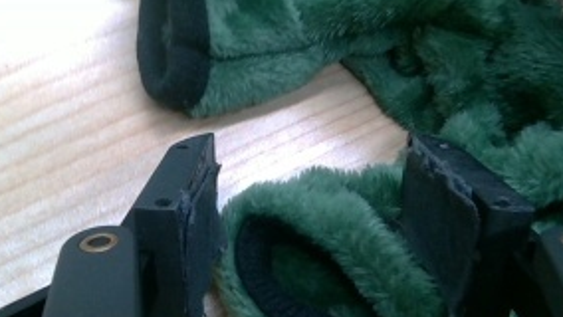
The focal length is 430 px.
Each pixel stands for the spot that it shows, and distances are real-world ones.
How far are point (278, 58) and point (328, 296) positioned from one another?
71 millimetres

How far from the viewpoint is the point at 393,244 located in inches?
3.38

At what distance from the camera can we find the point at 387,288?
8.2 centimetres

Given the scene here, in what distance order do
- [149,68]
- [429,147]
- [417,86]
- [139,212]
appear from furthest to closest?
[417,86]
[149,68]
[429,147]
[139,212]

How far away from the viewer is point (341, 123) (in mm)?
139

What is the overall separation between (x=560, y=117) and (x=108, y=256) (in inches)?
4.76

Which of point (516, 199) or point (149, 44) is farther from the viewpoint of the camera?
point (149, 44)

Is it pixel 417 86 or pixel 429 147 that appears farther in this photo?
pixel 417 86

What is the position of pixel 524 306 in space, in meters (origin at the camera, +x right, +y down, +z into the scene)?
(0.036, 0.022, 0.065)

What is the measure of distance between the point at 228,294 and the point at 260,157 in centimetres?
4.7

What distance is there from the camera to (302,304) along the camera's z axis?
8.4 centimetres

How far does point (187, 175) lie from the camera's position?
0.076m

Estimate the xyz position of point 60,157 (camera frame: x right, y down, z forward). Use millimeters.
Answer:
(-57, 0, 108)

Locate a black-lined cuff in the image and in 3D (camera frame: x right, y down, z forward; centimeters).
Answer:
(314, 306), at (0.7, 3.1, 8.9)

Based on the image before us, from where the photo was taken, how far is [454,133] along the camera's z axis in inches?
4.45

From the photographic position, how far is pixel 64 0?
13.5 centimetres

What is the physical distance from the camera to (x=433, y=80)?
13.7 centimetres

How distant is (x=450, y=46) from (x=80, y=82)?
0.365 ft
